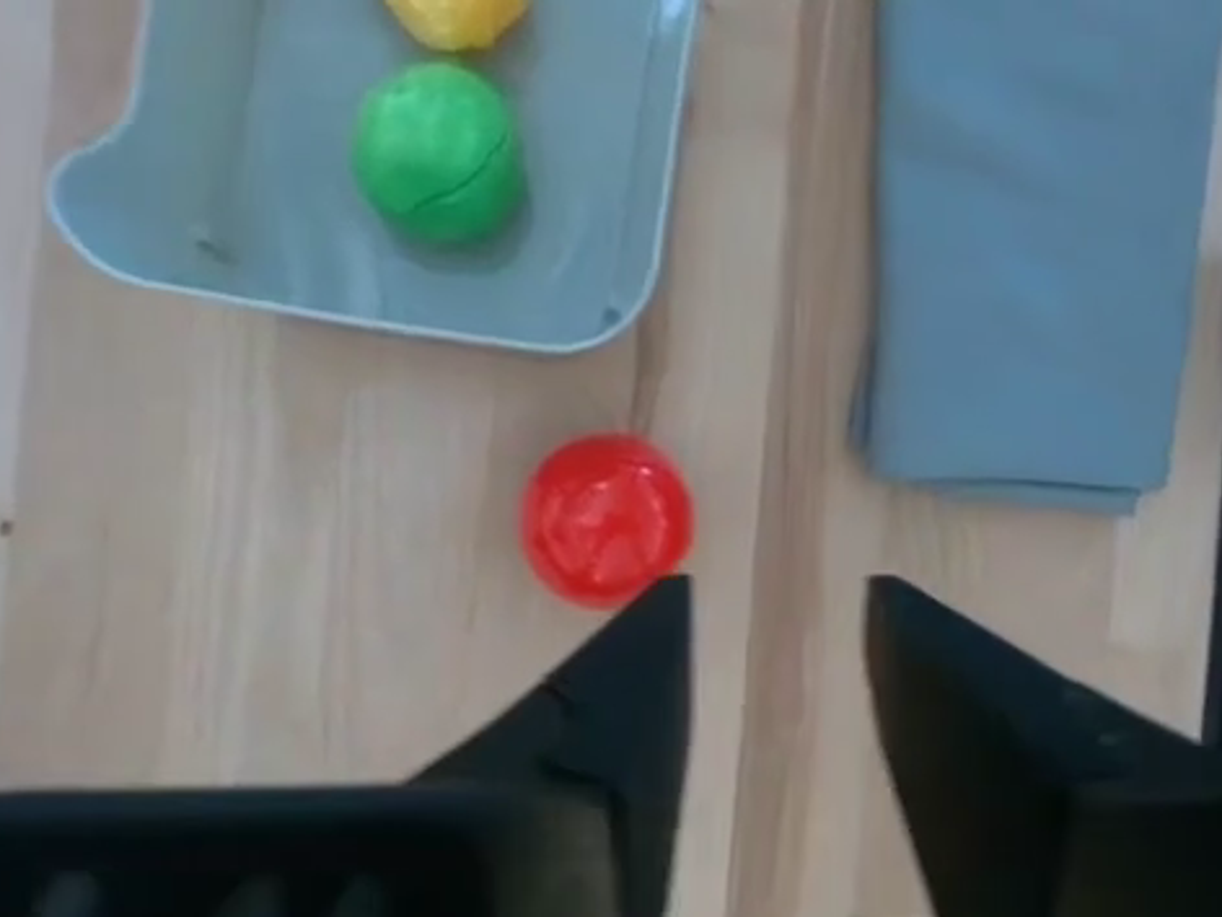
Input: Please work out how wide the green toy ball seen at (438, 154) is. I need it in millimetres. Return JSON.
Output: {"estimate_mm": 44}
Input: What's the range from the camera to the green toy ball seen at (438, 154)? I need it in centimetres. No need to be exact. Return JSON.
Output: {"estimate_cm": 23}
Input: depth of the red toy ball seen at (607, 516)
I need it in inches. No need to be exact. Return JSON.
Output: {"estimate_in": 10}
